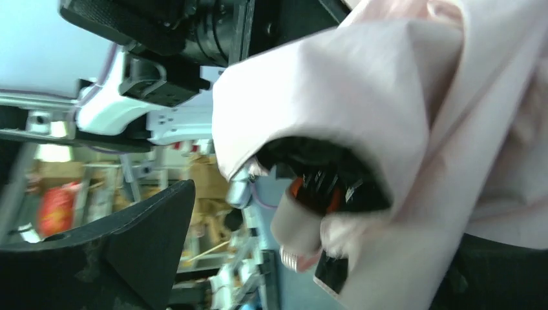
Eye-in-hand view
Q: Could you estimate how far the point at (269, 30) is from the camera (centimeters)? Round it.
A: roughly 14 cm
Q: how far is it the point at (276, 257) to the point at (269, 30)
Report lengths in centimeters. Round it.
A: roughly 60 cm
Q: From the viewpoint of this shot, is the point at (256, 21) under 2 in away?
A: no
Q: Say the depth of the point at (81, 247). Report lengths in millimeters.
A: roughly 65 mm
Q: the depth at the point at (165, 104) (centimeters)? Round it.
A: roughly 28 cm
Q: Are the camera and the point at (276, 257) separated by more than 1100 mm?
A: no
